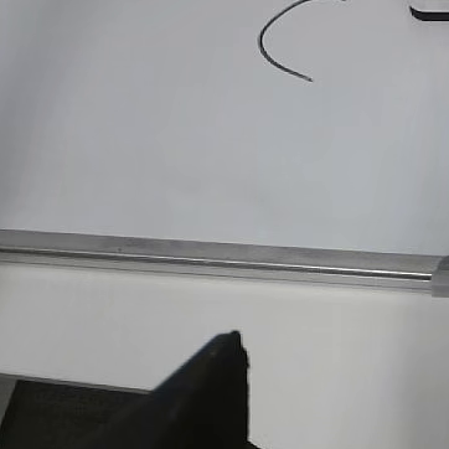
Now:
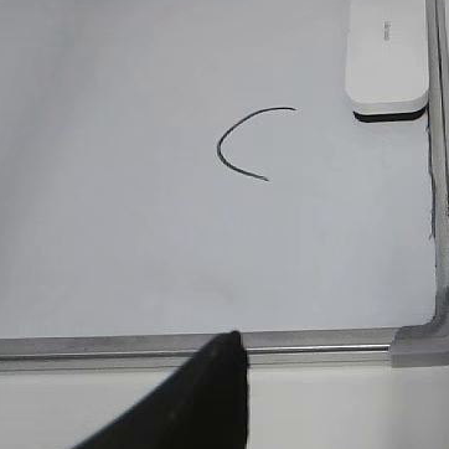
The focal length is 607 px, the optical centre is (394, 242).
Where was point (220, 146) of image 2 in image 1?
[262, 38]
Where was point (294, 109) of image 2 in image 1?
[345, 0]
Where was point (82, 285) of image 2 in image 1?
[116, 181]
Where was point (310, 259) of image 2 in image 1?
[353, 173]
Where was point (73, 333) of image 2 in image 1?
[107, 230]
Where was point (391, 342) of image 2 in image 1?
[433, 272]
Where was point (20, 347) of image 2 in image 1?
[53, 241]
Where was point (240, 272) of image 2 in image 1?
[278, 181]
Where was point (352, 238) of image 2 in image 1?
[399, 154]
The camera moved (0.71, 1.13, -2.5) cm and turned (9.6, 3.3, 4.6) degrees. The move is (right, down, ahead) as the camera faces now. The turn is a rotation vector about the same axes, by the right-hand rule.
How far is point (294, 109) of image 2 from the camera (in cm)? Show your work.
Same point in image 1: (345, 0)
Lens distortion: small
Corrected for the turn = (345, 0) rotated by (-9.6, -3.3, -4.6) degrees = (298, 116)
Parallax in y = 116 - 109 = 7 px, too small to triangulate
Depth: about 44.7 cm
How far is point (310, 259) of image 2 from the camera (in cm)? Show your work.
Same point in image 1: (353, 173)
Lens distortion: small
Corrected for the turn = (353, 173) rotated by (-9.6, -3.3, -4.6) degrees = (317, 280)
Parallax in y = 280 - 259 = 21 px
Pixels from centre = 280 - 242 = 38 px
Depth = (focal length * move down - pixels from centre * move ahead) / parallax = (607 * 1.13 - 38 * (-2.5)) / 21 = (685.91 - (-95)) / 21 = 780.91 / 21 = 37.2 cm
